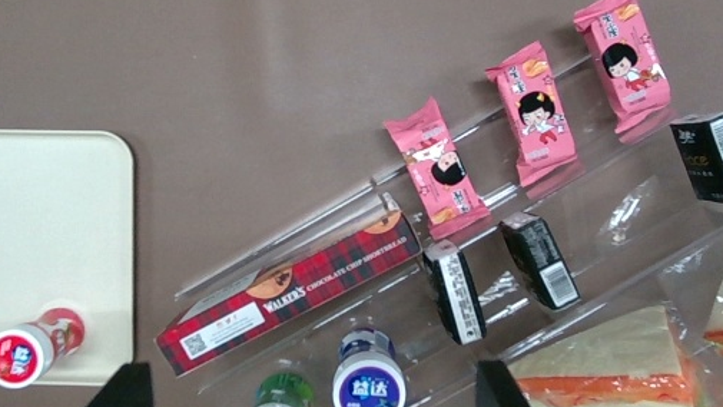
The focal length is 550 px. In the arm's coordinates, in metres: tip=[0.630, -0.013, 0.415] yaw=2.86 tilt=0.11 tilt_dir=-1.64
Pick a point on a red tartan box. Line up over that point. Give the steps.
Red tartan box: pixel (288, 297)
Where the gripper would land: (353, 233)
Error right in the image ~ -0.056 m
Error up in the image ~ -0.053 m
Image right, in the arm's axes = (cos(yaw), sin(yaw)) = (cos(2.86), sin(2.86)) = (-0.961, 0.278)
Image up, in the arm's axes = (-sin(yaw), cos(yaw)) = (-0.278, -0.961)
Move = error right * image right + error up * image up = -0.056 * (-0.961, 0.278) + (-0.053) * (-0.278, -0.961) = (0.069, 0.035) m
Target = tip + move = (0.630, -0.013) + (0.069, 0.035) = (0.699, 0.022) m
Distance to move = sqrt(0.069**2 + 0.035**2) = 0.077 m
Lined up before the move (within 0.02 m)? 0.077 >= 0.02, so no
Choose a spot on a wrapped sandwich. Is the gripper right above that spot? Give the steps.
Wrapped sandwich: pixel (620, 383)
Where the gripper would land: (353, 233)
Error right in the image ~ 0.175 m
Error up in the image ~ -0.087 m
Image right, in the arm's axes = (cos(yaw), sin(yaw)) = (cos(2.86), sin(2.86)) = (-0.961, 0.278)
Image up, in the arm's axes = (-sin(yaw), cos(yaw)) = (-0.278, -0.961)
Move = error right * image right + error up * image up = 0.175 * (-0.961, 0.278) + (-0.087) * (-0.278, -0.961) = (-0.144, 0.132) m
Target = tip + move = (0.630, -0.013) + (-0.144, 0.132) = (0.486, 0.119) m
Distance to move = sqrt((-0.144)**2 + 0.132**2) = 0.195 m
Lined up (within 0.02 m)? 0.195 >= 0.02, so no
